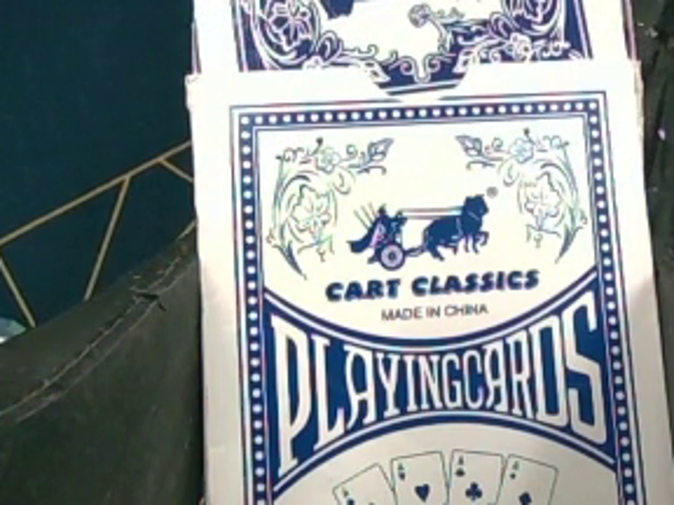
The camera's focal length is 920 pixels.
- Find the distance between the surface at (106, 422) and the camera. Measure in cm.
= 8.9
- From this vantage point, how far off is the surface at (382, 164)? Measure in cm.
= 13.0
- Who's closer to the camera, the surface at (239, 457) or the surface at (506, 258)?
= surface at (239, 457)
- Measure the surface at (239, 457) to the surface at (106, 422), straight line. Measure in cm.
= 2.6
